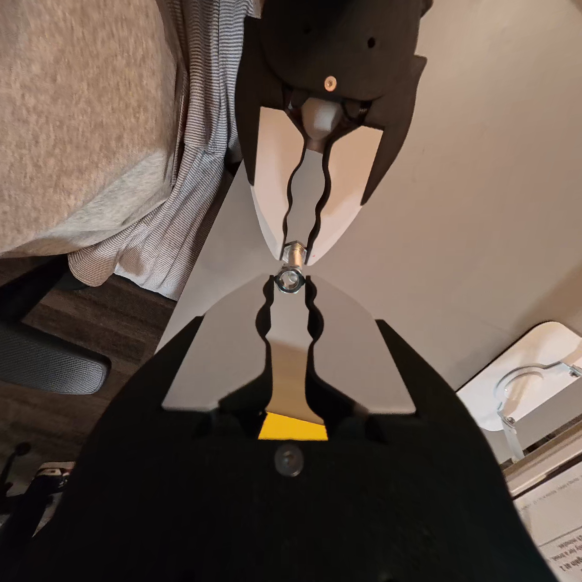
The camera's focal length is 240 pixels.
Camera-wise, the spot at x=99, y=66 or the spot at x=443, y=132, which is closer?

spot at x=99, y=66

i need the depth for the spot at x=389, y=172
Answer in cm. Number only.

26.8

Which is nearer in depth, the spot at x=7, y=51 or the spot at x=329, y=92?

spot at x=329, y=92

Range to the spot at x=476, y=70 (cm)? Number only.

23.1

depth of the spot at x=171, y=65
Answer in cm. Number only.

22.5

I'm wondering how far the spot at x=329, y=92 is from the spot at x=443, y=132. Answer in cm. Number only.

19.9

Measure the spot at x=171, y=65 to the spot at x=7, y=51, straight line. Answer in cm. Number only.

11.3

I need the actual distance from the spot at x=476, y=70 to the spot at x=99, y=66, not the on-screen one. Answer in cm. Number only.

32.8

